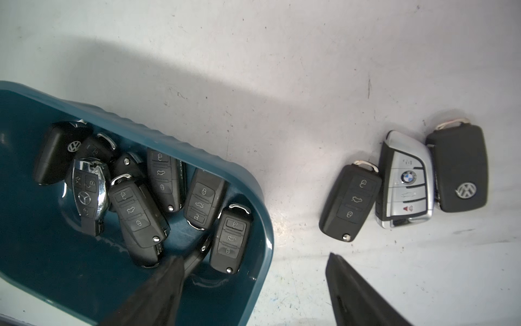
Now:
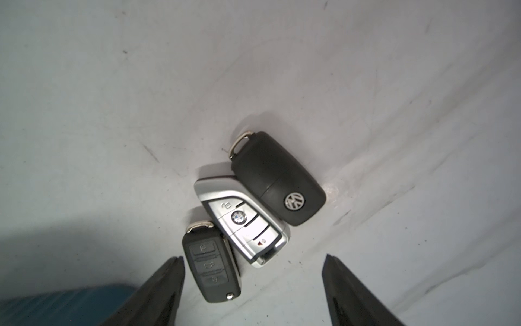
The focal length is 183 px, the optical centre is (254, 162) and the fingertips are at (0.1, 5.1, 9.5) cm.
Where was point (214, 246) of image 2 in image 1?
[372, 187]
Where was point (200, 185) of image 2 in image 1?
[398, 135]
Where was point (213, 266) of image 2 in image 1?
[359, 203]
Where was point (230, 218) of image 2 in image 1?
[401, 174]
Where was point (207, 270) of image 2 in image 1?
[351, 203]
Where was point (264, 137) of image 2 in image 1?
[477, 130]
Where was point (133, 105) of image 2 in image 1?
[389, 47]
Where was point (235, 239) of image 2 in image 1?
[390, 192]
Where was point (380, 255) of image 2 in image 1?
[465, 281]
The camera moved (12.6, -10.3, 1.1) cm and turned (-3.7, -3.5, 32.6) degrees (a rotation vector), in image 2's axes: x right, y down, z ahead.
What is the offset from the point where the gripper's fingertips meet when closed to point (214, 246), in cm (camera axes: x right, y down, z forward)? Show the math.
Match in image 1: (372, 187)
Lens distortion: small
With the camera's turn undone = (372, 187) rotated by (3.7, 3.5, -32.6) degrees = (380, 103)
Parallax in x = 380 - 214 = 166 px
Pixels from centre = 380 - 254 = 126 px
Depth = (focal length * move right - pixels from centre * move ahead) / parallax = (183 * 12.6 - 126 * 1.1) / 166 = (2305.8 - 138.6) / 166 = 2167.2 / 166 = 13.1 cm
Right of the camera: about -2.9 cm
Down from the camera: about 5.6 cm
Offset = (right, down, depth) - fingertips = (-2.9, 5.6, 13.1) - (0.1, 5.1, 9.5) = (-3.0, 0.5, 3.6) cm
Would the fingertips close on that exact spot? no
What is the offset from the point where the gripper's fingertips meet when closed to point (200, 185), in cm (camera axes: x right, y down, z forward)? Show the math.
Match in image 1: (398, 135)
Lens distortion: small
With the camera's turn undone = (398, 135) rotated by (3.7, 3.5, -32.6) degrees = (376, 39)
Parallax in x = 376 - 200 = 176 px
Pixels from centre = 376 - 254 = 122 px
Depth = (focal length * move right - pixels from centre * move ahead) / parallax = (183 * 12.6 - 122 * 1.1) / 176 = (2305.8 - 134.2) / 176 = 2171.6 / 176 = 12.3 cm
Right of the camera: about -3.7 cm
Down from the camera: about 1.4 cm
Offset = (right, down, depth) - fingertips = (-3.7, 1.4, 12.3) - (0.1, 5.1, 9.5) = (-3.8, -3.7, 2.8) cm
Would the fingertips close on that exact spot? no
